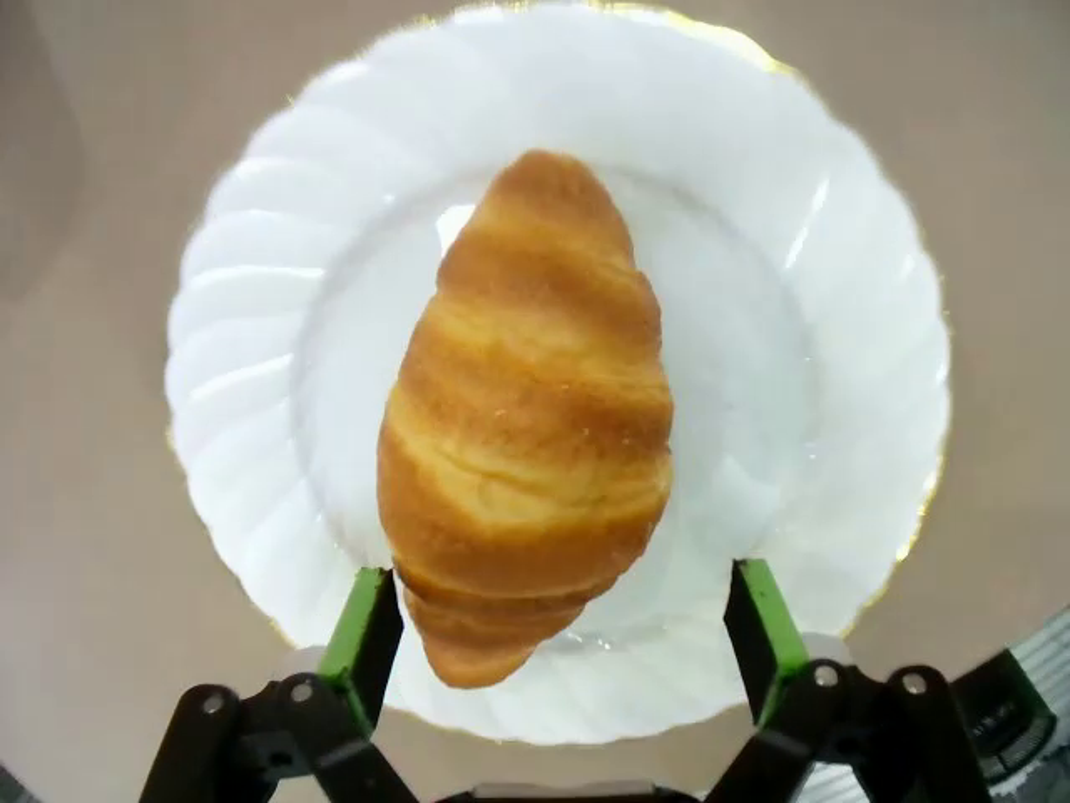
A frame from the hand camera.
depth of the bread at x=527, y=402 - 0.12 metres
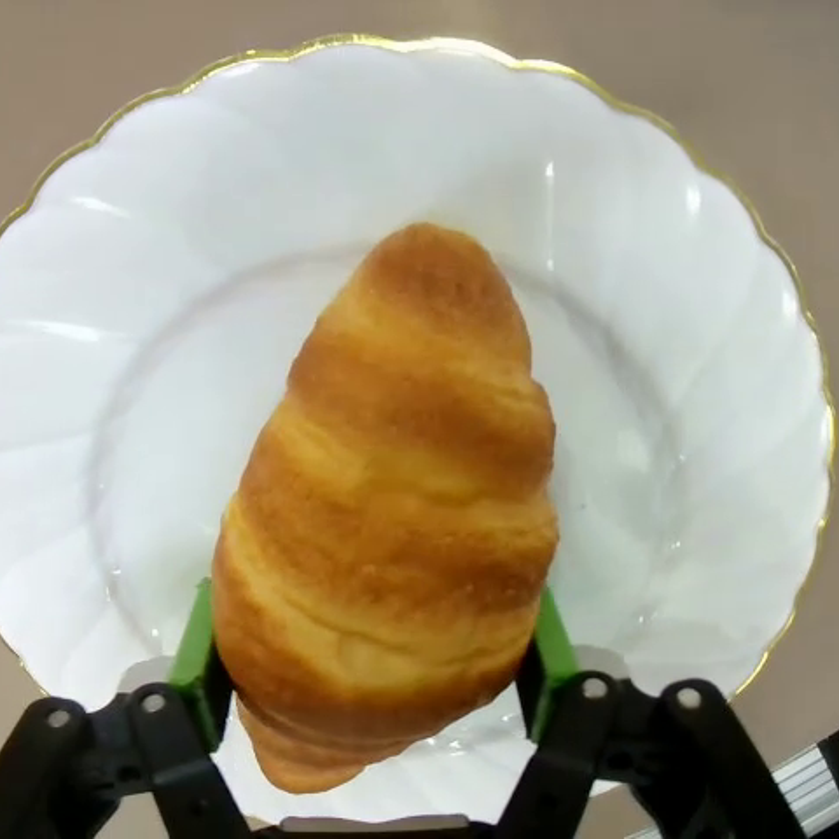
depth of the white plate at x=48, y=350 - 0.13 metres
